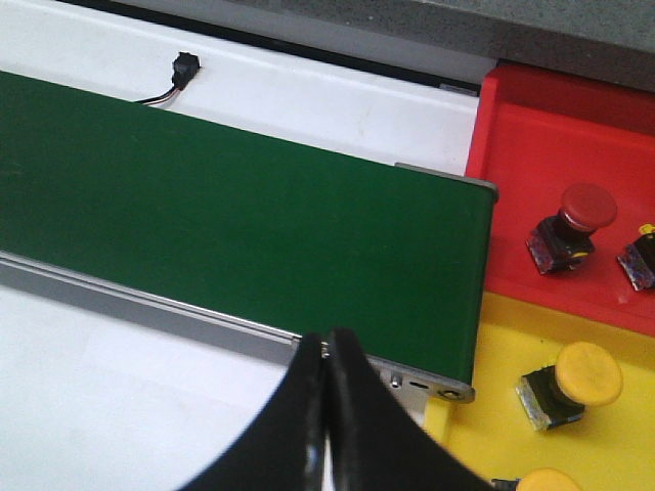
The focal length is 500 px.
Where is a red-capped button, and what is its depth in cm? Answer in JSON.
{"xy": [590, 209], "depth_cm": 35.7}
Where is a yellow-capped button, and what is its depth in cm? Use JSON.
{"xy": [587, 373], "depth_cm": 29.8}
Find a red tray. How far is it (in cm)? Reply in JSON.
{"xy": [551, 132], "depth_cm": 49.7}
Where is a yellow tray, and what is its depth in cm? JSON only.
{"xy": [606, 450], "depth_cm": 34.7}
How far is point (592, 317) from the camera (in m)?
0.364
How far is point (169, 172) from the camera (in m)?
0.372
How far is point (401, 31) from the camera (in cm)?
47.3
